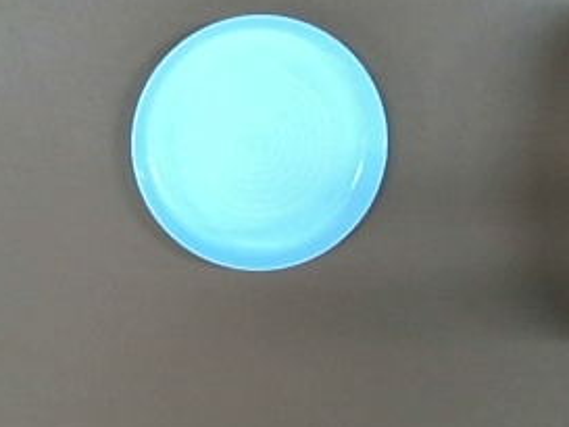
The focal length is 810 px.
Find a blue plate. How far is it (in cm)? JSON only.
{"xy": [259, 126], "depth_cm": 59.8}
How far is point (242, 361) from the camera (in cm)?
62.1
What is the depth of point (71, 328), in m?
0.61
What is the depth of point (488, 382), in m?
0.63
